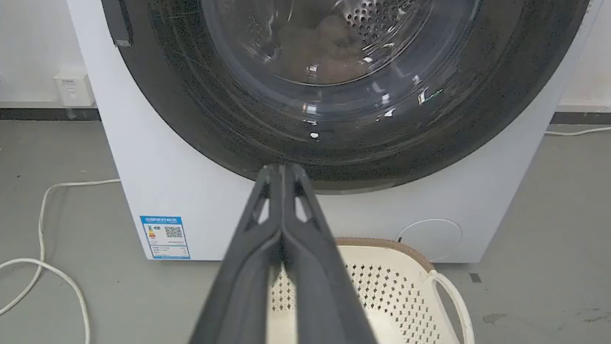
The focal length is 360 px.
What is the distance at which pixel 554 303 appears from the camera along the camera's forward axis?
667mm

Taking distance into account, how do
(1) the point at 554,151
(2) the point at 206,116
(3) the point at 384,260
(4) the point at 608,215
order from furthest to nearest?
(1) the point at 554,151
(4) the point at 608,215
(3) the point at 384,260
(2) the point at 206,116

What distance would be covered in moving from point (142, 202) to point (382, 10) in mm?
456

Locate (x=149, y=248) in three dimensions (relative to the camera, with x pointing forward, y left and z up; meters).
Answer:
(0.644, 0.279, -0.138)

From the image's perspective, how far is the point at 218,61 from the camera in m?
0.44

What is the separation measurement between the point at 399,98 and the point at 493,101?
0.353ft

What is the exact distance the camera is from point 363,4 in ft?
1.43

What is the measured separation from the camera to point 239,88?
0.46 meters

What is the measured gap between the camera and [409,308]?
57.4 centimetres

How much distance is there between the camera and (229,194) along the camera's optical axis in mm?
568

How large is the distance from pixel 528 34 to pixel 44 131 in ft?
4.09

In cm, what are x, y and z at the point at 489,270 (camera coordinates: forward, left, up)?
(72.1, -35.5, -19.0)

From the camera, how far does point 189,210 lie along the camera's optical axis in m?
0.59

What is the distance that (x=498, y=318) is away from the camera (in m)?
0.64

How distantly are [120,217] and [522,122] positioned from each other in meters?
0.78

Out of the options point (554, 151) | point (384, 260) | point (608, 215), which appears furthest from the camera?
point (554, 151)

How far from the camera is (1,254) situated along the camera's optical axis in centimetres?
70.2

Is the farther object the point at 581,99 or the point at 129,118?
the point at 581,99

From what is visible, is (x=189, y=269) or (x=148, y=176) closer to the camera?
(x=148, y=176)

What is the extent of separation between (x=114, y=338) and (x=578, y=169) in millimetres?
1142

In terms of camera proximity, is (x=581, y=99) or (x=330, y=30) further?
(x=581, y=99)

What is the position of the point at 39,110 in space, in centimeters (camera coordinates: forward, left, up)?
(109.6, 85.2, 19.4)

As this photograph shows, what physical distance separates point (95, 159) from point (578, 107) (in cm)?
142.8
